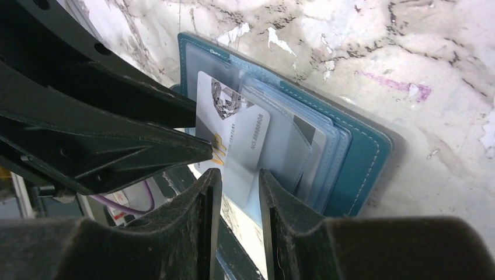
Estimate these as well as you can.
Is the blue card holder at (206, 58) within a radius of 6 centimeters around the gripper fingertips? No.
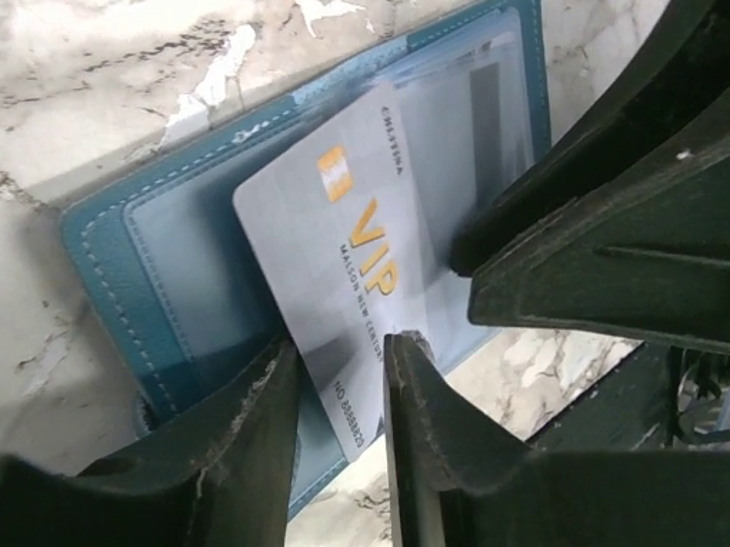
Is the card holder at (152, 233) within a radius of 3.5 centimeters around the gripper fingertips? No.
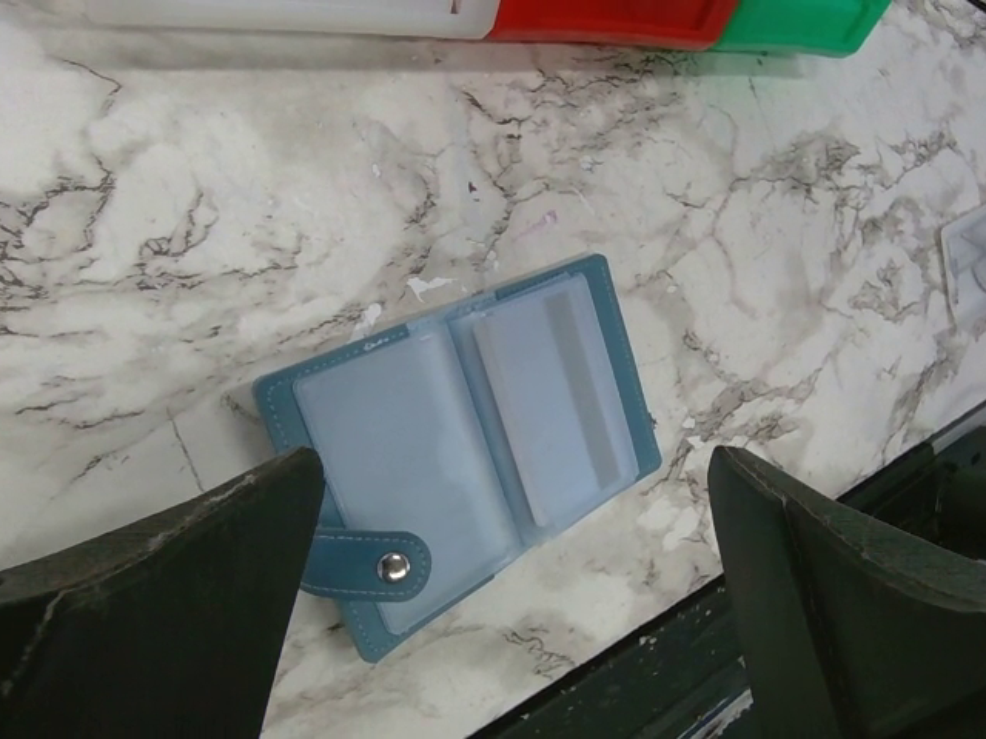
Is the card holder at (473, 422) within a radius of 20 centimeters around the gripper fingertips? Yes.
